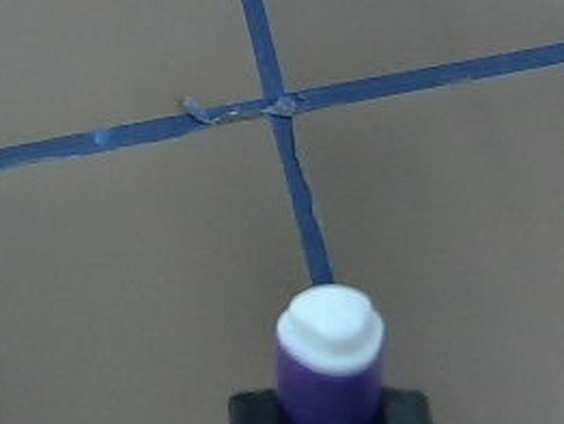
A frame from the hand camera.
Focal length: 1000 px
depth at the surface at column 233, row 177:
42 centimetres
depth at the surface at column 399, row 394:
15 centimetres
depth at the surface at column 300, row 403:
15 centimetres
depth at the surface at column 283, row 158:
43 centimetres
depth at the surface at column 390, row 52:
46 centimetres
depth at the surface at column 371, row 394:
15 centimetres
